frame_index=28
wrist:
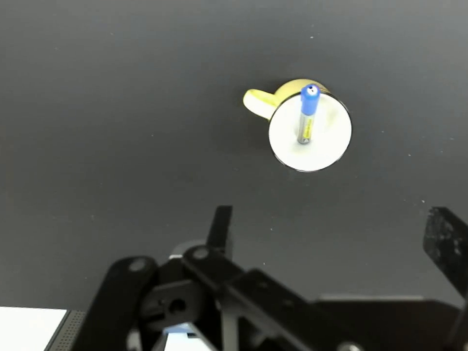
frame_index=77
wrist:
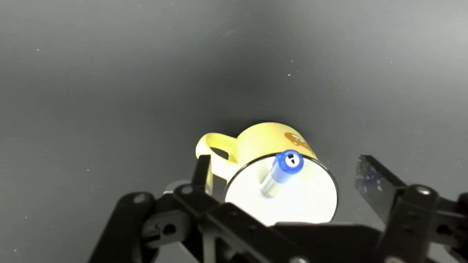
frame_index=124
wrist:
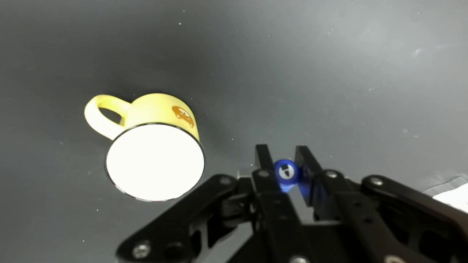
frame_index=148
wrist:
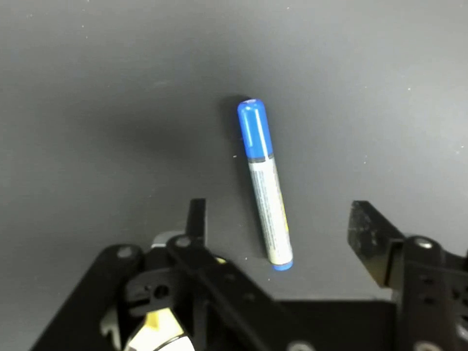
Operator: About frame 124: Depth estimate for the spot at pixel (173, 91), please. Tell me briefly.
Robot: That's 31.9 centimeters.
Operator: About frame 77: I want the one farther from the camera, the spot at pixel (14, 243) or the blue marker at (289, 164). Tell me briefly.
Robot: Looks like the spot at pixel (14, 243).
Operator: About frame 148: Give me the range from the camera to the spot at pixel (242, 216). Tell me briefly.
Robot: Somewhere near 27.0 centimeters.
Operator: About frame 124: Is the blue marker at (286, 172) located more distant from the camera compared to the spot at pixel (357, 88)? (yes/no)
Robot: no
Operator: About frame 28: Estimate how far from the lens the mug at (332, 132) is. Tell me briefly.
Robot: The camera is 39.5 centimeters from the mug at (332, 132).
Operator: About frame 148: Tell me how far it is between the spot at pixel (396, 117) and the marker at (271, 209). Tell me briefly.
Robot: It comes to 11.2 centimeters.
